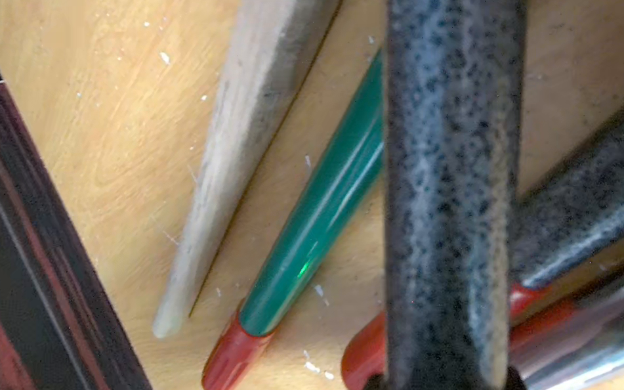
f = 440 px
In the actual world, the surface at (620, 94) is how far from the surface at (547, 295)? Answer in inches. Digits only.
2.1
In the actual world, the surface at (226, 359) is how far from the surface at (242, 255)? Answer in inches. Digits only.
2.1
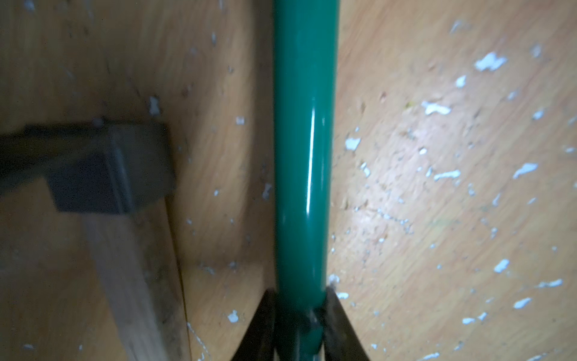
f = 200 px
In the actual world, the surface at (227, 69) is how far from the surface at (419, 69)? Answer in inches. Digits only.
3.1
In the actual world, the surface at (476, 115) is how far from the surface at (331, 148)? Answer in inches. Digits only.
2.6
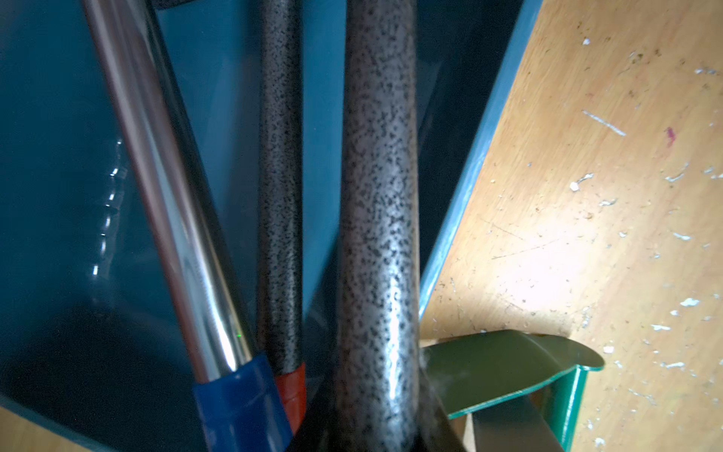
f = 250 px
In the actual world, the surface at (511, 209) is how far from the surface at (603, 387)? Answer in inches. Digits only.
5.8
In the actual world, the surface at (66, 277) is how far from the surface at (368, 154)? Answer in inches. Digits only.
9.7
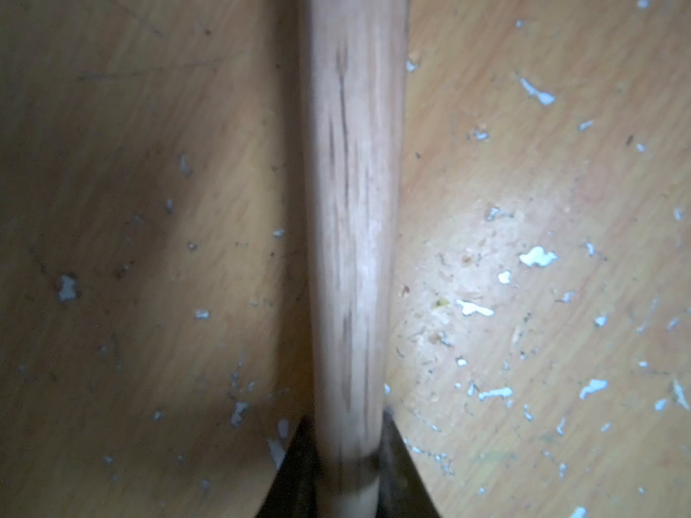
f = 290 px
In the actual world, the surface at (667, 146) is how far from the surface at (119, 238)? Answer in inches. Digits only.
6.6
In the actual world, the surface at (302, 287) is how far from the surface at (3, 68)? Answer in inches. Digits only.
3.8
